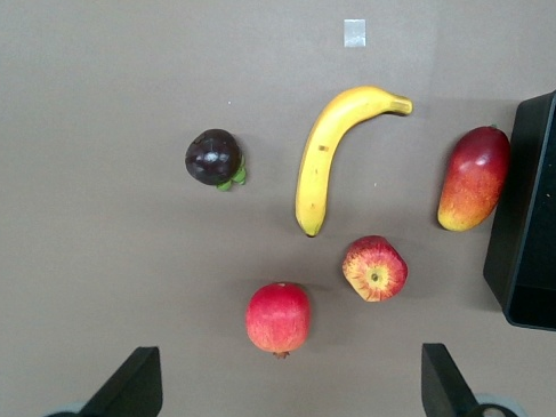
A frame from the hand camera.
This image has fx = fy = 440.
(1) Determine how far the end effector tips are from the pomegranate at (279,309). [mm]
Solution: 329 mm
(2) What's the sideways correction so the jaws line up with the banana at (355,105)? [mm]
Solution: 45 mm right
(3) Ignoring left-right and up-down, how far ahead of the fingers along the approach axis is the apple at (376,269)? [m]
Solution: 0.311 m
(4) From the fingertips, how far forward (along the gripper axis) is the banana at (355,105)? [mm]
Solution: 320 mm
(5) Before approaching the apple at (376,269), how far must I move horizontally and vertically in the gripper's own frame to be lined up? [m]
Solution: 0.068 m right, then 0.053 m down
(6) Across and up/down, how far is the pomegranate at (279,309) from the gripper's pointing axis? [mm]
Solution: 37 mm left, then 98 mm down
